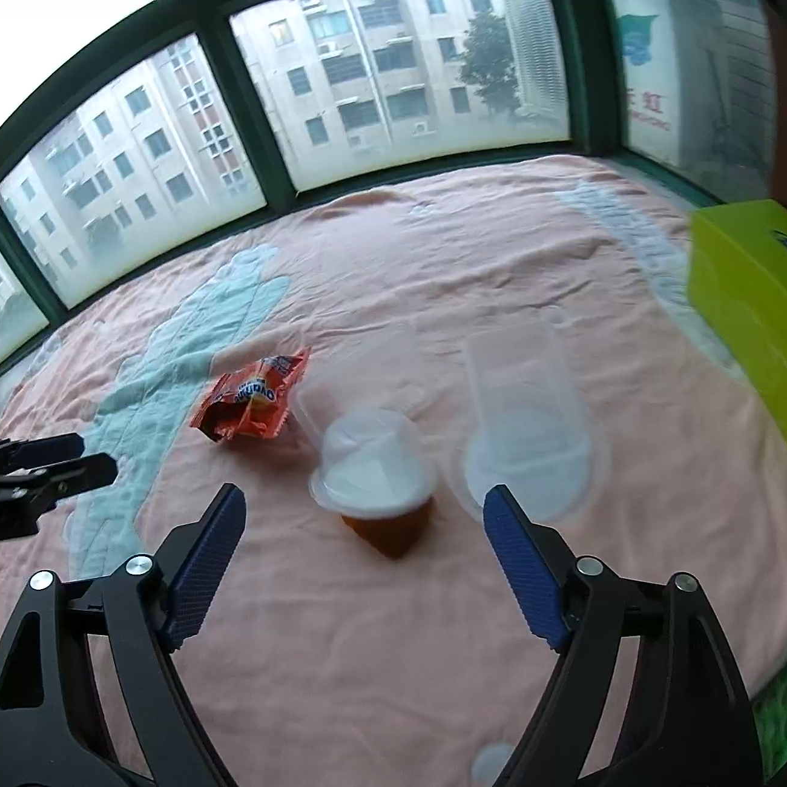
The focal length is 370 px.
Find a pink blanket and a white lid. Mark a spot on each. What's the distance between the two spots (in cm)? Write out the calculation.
Pink blanket: at (339, 665), depth ≈ 15.1 cm
White lid: at (373, 474), depth ≈ 20.0 cm
Difference across the image ≈ 9.4 cm
Depth difference = 20.0 - 15.1 = 4.9 cm
Straight-line distance = √(difference across the image² + depth difference²) = √(9.4² + 4.9²) = 10.6 cm
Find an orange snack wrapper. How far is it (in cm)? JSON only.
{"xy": [248, 400], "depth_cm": 23.1}
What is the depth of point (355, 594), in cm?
17.6
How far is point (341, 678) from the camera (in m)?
0.145
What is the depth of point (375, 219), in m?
0.472
